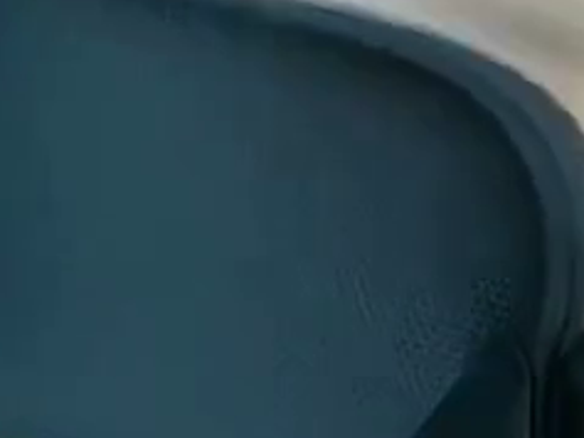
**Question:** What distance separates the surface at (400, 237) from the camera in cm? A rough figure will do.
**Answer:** approx. 13cm

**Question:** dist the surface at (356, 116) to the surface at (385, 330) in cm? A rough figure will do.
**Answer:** approx. 4cm

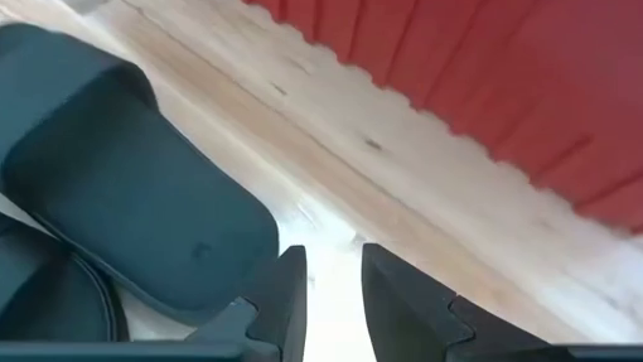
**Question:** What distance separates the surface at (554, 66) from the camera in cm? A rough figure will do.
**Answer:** approx. 21cm

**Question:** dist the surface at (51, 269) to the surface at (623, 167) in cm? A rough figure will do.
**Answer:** approx. 30cm

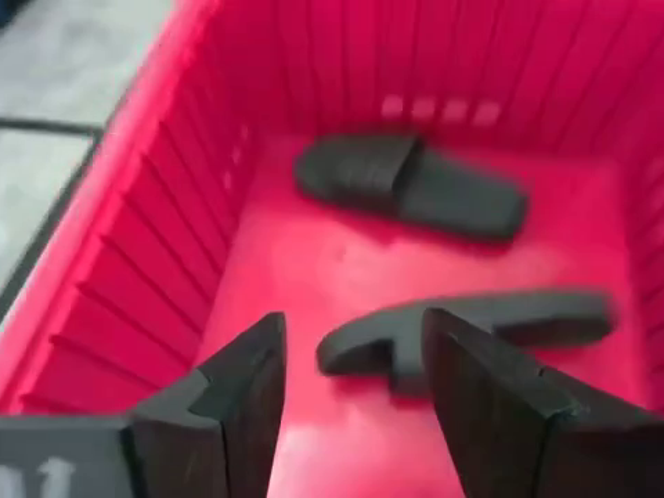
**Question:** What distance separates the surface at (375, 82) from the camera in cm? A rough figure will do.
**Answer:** approx. 45cm

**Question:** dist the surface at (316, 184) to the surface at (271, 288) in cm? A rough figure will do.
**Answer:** approx. 12cm

